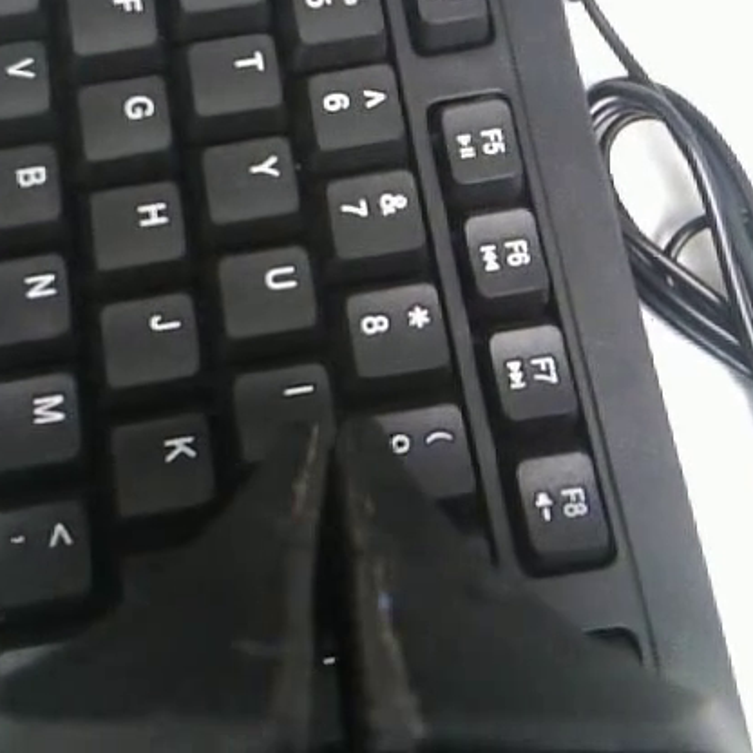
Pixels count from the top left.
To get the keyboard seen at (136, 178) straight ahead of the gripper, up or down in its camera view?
up
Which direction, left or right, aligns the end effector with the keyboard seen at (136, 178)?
left
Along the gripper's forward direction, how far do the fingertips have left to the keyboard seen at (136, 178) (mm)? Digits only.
41
